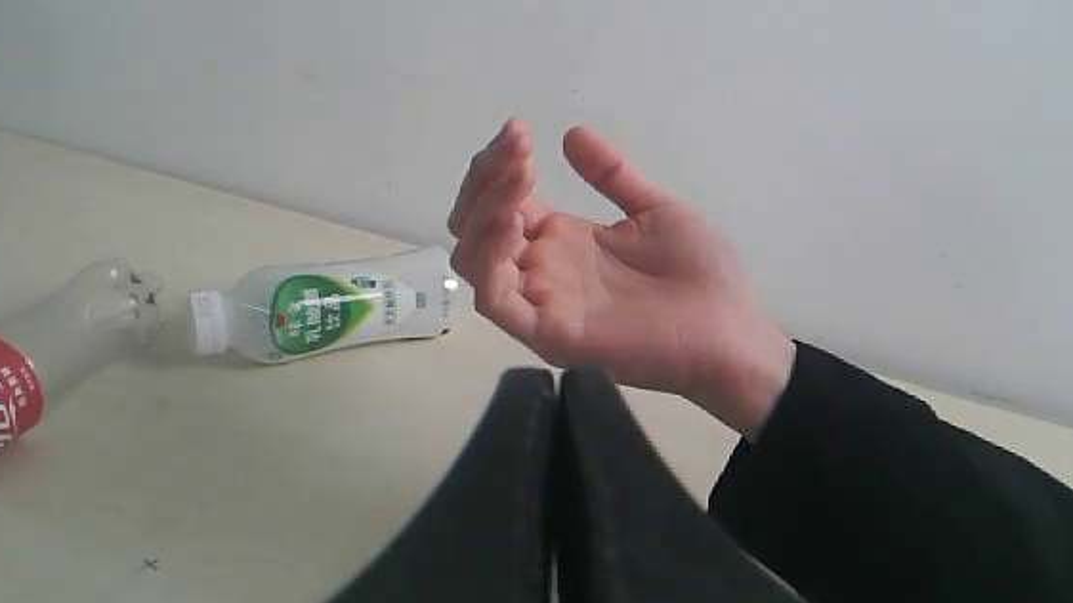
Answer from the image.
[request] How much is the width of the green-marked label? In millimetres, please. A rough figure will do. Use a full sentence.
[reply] From the image, the width of the green-marked label is estimated at 62 millimetres.
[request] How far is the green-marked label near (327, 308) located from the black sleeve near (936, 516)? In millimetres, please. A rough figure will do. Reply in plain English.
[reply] Straight-line distance, the green-marked label to the black sleeve: 428 millimetres.
